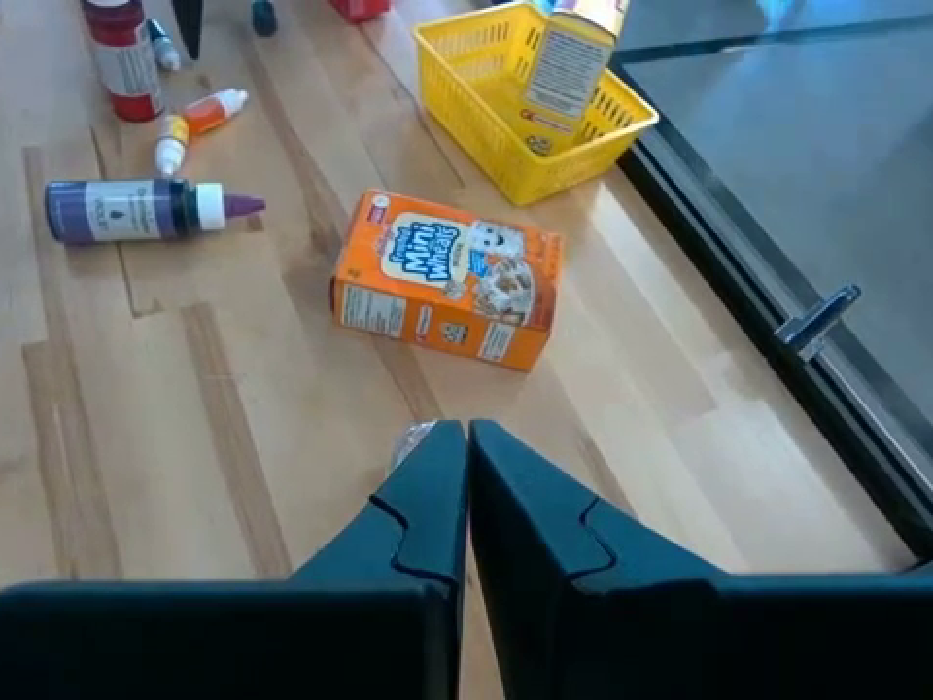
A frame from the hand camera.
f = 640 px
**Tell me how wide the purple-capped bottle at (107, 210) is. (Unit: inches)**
1.4

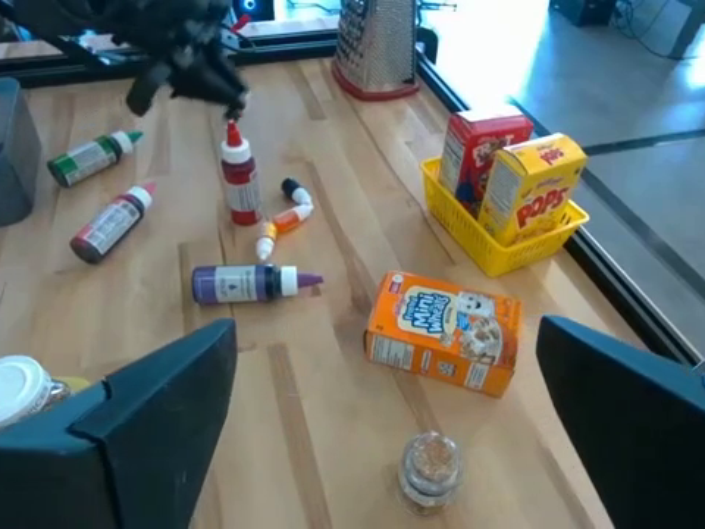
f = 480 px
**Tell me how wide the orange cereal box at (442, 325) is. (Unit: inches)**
3.2

